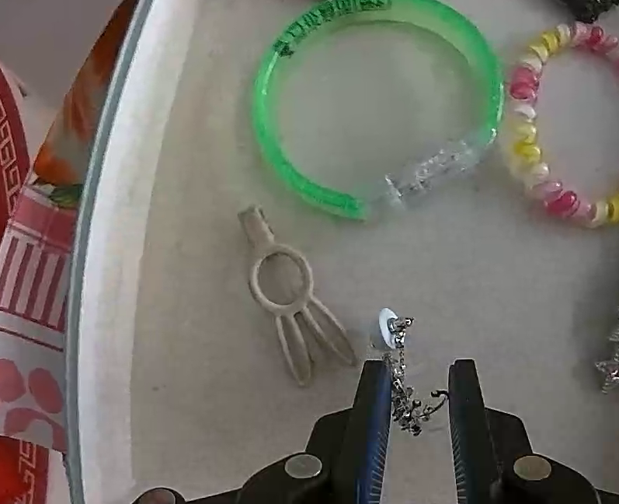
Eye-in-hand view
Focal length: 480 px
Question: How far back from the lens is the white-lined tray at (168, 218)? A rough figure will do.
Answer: 16 cm

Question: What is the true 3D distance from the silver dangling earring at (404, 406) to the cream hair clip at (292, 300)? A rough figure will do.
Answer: 5 cm

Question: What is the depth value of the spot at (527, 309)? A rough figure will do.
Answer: 13 cm

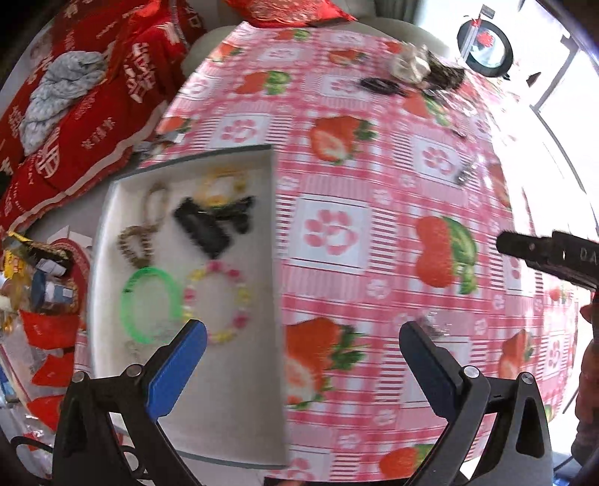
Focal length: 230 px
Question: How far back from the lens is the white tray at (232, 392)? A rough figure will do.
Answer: 17 cm

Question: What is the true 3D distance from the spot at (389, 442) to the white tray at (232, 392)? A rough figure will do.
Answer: 16 cm

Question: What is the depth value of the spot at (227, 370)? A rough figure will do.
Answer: 18 cm

